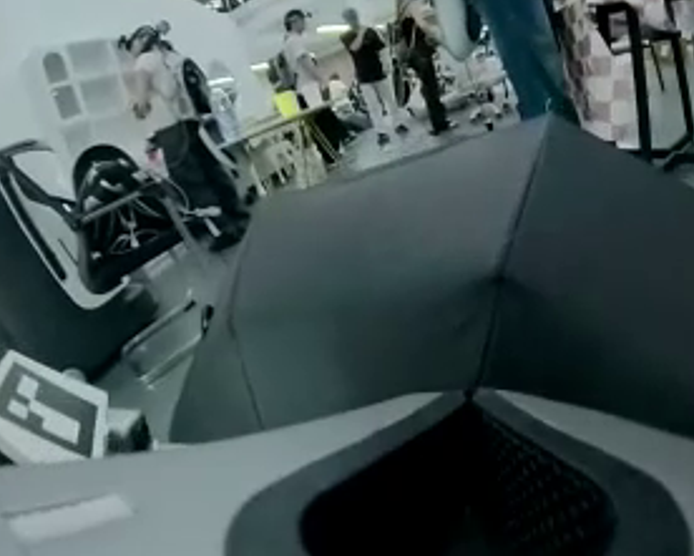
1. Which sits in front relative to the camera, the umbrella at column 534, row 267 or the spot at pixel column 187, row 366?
The umbrella at column 534, row 267.
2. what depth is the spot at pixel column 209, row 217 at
171.7 centimetres.
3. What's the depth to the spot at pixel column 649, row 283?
22.1 centimetres.
